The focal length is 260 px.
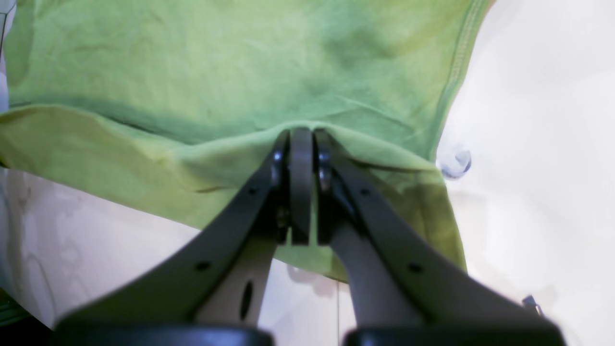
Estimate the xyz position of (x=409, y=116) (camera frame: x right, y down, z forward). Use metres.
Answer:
(0.064, -0.036, 0.165)

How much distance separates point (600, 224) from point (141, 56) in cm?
37.5

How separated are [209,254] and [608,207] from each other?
200 millimetres

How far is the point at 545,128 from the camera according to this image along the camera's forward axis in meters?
0.145

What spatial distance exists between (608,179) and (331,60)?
172 millimetres

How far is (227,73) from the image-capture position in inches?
8.61

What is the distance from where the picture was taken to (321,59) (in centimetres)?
18.5

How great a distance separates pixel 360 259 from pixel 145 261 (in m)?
0.291

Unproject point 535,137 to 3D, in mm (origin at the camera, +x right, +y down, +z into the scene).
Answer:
(128, -20, 147)

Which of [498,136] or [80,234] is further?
[80,234]

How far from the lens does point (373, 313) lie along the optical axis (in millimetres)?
71

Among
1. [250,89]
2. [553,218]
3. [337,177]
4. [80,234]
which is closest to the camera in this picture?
[337,177]

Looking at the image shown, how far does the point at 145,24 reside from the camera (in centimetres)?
25.4

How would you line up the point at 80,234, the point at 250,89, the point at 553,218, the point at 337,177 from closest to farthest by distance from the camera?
1. the point at 337,177
2. the point at 553,218
3. the point at 250,89
4. the point at 80,234

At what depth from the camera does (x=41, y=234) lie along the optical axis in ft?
1.219

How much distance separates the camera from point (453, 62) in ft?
0.513

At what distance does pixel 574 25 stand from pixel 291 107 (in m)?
0.168

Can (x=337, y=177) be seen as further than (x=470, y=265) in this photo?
No

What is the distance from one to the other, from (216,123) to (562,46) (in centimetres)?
23.5

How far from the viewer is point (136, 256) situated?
0.290m

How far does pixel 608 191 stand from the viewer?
138mm

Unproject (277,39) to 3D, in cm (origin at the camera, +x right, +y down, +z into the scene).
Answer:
(-2.3, -10.1, 19.9)

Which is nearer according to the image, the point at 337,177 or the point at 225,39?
the point at 337,177
